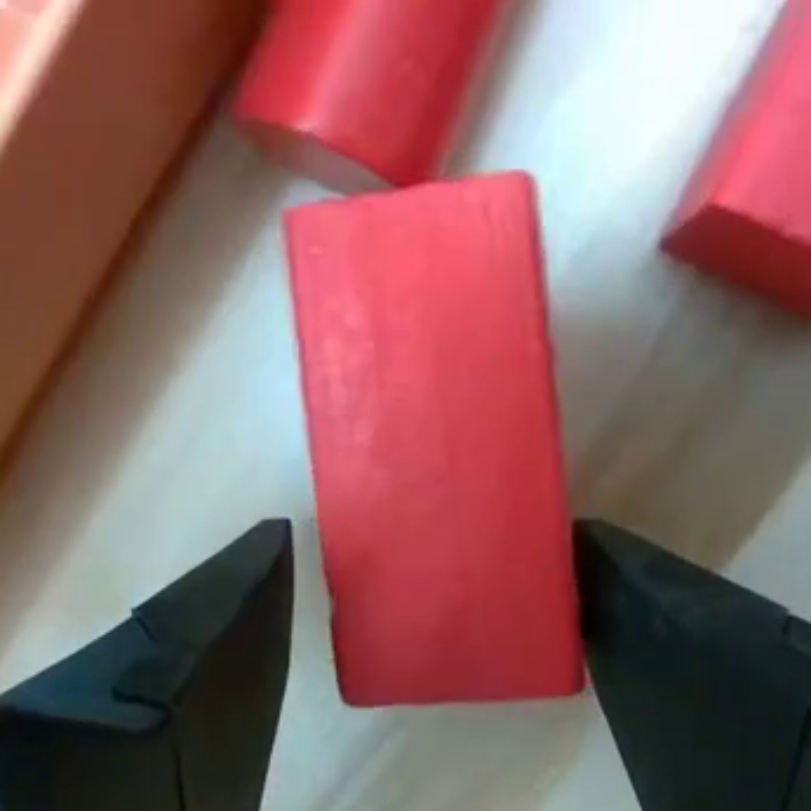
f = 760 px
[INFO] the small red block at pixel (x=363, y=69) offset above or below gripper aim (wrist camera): 0.065m up
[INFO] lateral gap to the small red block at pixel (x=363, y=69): 0.010m to the left
